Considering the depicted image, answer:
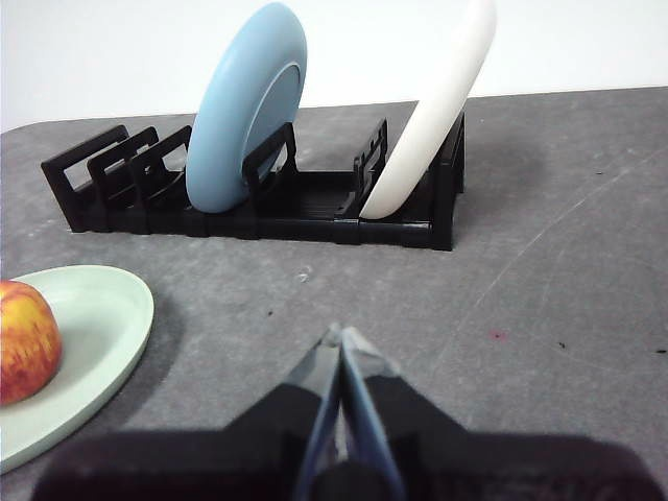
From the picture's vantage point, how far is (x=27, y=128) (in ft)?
3.06

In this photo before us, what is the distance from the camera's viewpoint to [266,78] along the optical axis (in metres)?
0.37

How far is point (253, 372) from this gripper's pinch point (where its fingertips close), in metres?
0.19

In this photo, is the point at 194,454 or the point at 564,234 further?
the point at 564,234

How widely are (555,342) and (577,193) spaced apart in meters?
0.21

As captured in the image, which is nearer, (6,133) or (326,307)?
(326,307)

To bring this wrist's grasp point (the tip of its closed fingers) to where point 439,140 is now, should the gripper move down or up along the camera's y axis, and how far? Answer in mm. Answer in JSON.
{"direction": "up", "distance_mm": 102}

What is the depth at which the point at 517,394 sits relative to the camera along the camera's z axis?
26.4 cm

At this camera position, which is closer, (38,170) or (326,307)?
(326,307)

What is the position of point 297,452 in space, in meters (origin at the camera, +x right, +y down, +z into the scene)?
(-0.006, 0.029, 0.068)

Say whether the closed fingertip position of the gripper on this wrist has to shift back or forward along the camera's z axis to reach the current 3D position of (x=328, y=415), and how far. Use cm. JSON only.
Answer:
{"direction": "back", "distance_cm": 3.0}

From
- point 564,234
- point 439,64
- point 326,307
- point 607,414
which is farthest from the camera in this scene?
point 564,234

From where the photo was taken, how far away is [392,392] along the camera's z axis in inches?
3.65

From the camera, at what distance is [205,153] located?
0.36m

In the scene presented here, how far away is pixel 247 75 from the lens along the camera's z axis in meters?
0.35

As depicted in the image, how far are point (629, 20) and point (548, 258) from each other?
1.565 feet

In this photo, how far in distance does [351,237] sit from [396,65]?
1.438 ft

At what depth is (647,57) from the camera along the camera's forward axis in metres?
0.65

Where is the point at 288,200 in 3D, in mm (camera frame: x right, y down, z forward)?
(-57, -51, 496)

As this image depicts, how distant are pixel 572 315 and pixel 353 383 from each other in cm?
25.5

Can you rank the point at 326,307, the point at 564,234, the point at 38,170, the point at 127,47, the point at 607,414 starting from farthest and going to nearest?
the point at 127,47
the point at 38,170
the point at 564,234
the point at 326,307
the point at 607,414

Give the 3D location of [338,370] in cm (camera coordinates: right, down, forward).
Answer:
(-0.1, 2.9, 11.1)

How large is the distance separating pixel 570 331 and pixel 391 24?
1.888ft

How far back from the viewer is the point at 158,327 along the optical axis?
1.169 feet

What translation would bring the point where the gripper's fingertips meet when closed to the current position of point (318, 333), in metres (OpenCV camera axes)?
(-0.016, 0.033, 0.194)

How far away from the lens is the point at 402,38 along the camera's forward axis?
2.362 feet

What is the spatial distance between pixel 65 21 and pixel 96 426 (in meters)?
0.82
